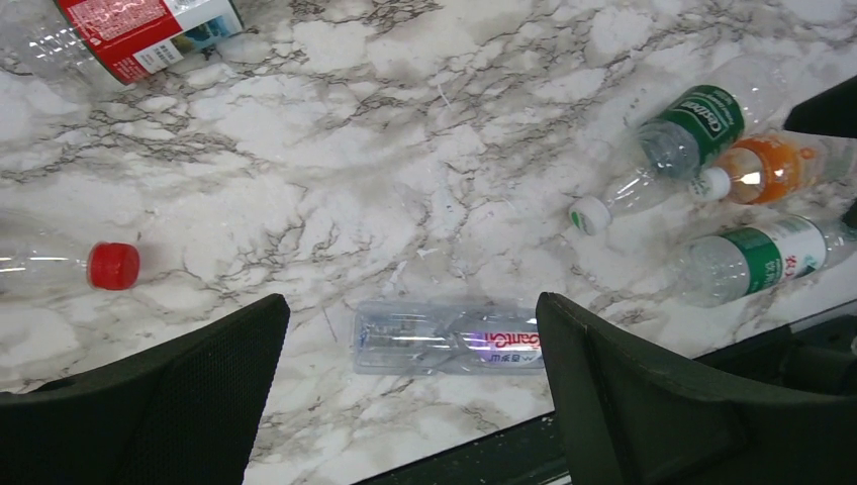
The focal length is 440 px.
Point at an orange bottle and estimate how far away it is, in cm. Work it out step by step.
Location: (777, 162)
Opposite edges: (767, 134), (780, 198)
Size in pixels = sqrt((780 - 767)**2 + (198 - 134)**2) = 65 px
Real size ~ 6.0 cm
Distance = focal length * real size / size in pixels = 440 * 6.0 / 65 = 40.6 cm
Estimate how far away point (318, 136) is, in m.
0.352
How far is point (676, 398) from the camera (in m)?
0.068
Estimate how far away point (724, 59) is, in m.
0.439
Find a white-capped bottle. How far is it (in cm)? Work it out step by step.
Location: (722, 108)
Opposite edges: (576, 226), (776, 63)
Size in pixels = sqrt((776 - 576)**2 + (226 - 63)**2) = 258 px
Real size ~ 22.9 cm
Distance = focal length * real size / size in pixels = 440 * 22.9 / 258 = 39.1 cm
